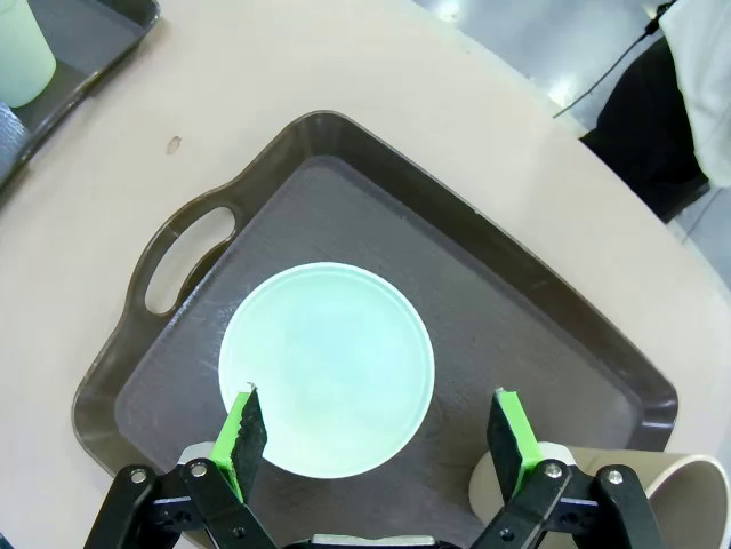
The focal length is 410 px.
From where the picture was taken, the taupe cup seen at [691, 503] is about 13.6 centimeters away.
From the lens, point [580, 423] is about 27.8 centimeters away.
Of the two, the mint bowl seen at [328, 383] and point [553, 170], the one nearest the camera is the mint bowl seen at [328, 383].
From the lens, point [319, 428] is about 20.8 centimeters away.
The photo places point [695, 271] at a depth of 32.9 centimeters.
